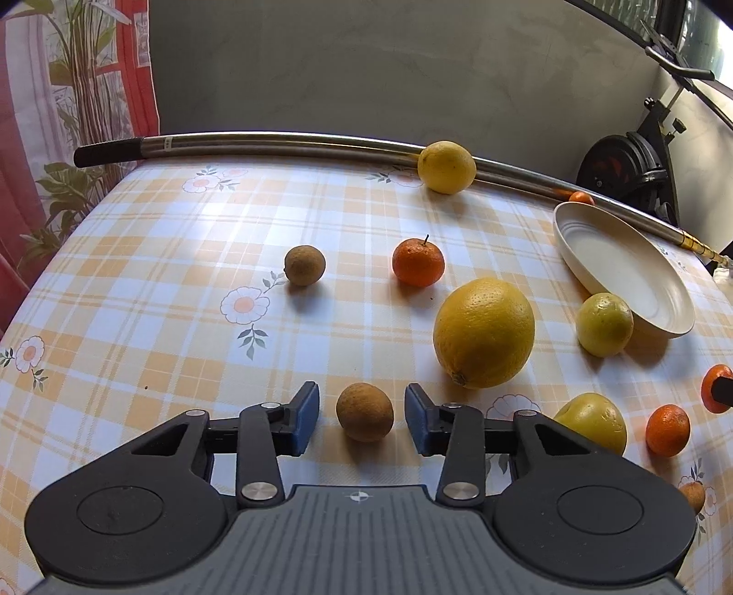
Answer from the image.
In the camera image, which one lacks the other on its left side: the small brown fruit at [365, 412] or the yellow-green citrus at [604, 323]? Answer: The small brown fruit
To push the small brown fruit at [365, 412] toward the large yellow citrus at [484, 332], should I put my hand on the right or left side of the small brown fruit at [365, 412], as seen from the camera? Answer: Left
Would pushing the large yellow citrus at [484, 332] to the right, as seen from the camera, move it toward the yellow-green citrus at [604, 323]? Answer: Yes
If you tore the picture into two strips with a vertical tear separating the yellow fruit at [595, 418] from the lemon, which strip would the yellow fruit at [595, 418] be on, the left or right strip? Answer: Right
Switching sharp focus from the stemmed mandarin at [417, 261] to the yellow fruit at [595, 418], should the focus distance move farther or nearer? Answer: Nearer
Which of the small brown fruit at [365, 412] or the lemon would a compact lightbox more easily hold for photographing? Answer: The small brown fruit
